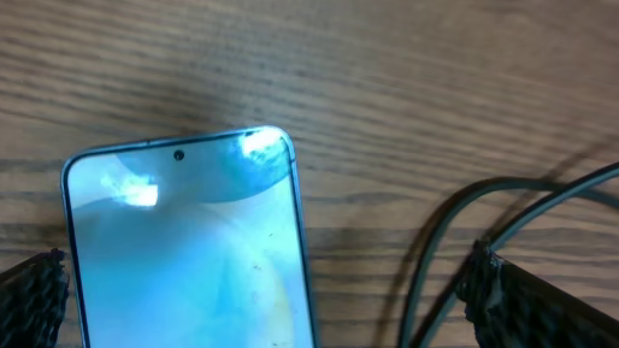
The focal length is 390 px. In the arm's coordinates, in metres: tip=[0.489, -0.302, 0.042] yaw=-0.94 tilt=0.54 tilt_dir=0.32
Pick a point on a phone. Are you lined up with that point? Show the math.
Phone: at (183, 208)
Where the gripper would land: (233, 247)
Error right in the image ≈ -0.016 m
Error up in the image ≈ 0.013 m
Image right, in the arm's axes = (cos(yaw), sin(yaw)) = (cos(-0.94), sin(-0.94)) = (0.590, -0.808)
Image up, in the arm's axes = (-sin(yaw), cos(yaw)) = (0.808, 0.590)
Move = error right × image right + error up × image up = -0.016 × (0.590, -0.808) + 0.013 × (0.808, 0.590) = (0.001, 0.021) m
Goal = tip + move = (0.489, -0.302) + (0.001, 0.021) = (0.490, -0.281) m
Distance to move = √(0.001² + 0.021²) = 0.021 m
Lined up (within 0.02 m)? 0.021 ≥ 0.02, so no
